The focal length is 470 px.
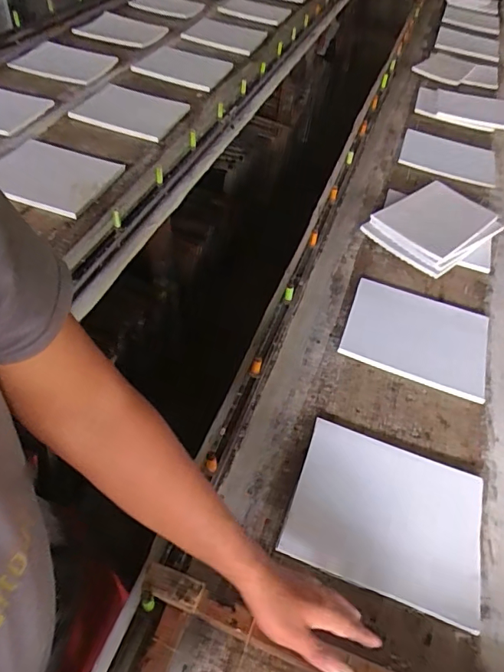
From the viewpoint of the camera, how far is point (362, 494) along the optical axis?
0.704m

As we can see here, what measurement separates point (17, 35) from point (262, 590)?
5.833 feet

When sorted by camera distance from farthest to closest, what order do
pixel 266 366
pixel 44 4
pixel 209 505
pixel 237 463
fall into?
pixel 44 4
pixel 266 366
pixel 237 463
pixel 209 505

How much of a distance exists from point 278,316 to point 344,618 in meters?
0.512

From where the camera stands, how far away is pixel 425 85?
5.145ft

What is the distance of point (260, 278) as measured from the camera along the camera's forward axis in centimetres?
159.9

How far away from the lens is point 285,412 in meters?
0.784

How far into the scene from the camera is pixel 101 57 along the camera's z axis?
1.384m

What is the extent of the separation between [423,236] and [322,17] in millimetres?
1095

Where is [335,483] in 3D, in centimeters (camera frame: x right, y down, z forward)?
(12.6, 22.1, 71.1)

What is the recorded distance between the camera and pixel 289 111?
2109 millimetres

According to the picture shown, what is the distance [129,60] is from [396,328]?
3.676 feet

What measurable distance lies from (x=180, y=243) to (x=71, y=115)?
1.645ft

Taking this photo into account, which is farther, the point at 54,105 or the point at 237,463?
the point at 54,105

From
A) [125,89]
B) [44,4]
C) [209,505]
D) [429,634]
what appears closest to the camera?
[209,505]

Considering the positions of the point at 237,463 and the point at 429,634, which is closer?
the point at 429,634

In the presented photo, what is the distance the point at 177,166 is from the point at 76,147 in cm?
24.5

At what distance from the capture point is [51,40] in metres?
1.446

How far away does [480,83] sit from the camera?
1622 millimetres

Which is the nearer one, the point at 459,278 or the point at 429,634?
the point at 429,634

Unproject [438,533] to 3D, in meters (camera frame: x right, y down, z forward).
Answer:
(0.266, 0.281, 0.675)

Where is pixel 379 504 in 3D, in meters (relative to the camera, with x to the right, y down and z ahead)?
(0.188, 0.249, 0.698)

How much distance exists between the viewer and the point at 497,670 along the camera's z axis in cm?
58.3
